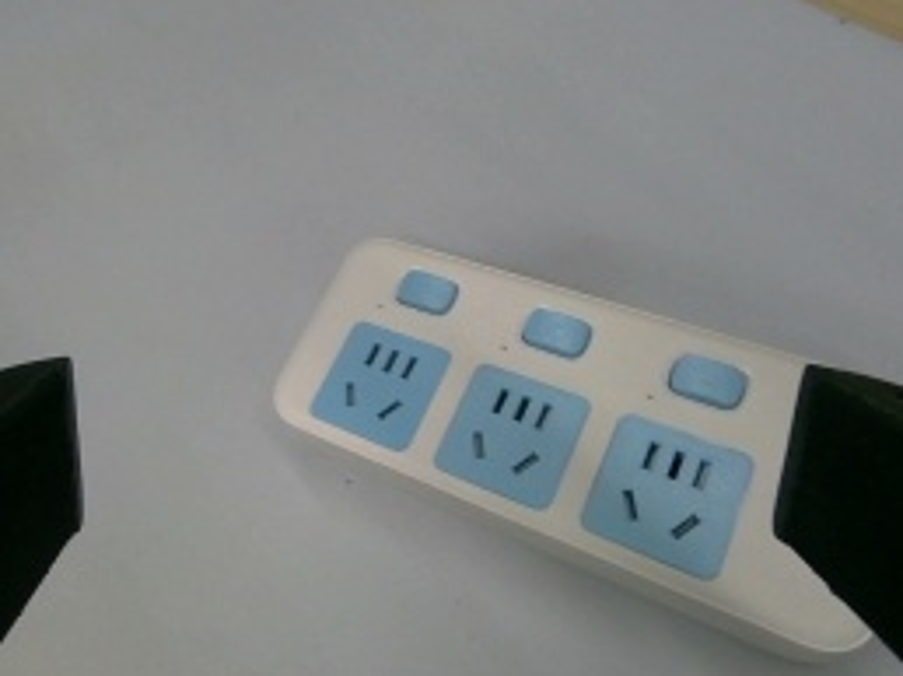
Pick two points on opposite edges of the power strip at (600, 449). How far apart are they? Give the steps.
Actual span: about 7.0 cm
Endpoints: (555, 550), (659, 320)
Span in pixels = sqrt((659 - 555)^2 + (550 - 320)^2) = 252 px
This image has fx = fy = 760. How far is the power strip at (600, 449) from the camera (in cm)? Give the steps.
Depth = focal length * actual span / span in pixels = 760 * 7.0 / 252 = 21.1 cm
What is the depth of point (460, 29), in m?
0.323
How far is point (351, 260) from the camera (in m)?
0.250
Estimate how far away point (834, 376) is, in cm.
8.7
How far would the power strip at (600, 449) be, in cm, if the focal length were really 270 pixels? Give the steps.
Depth = focal length * actual span / span in pixels = 270 * 7.0 / 252 = 7.5 cm
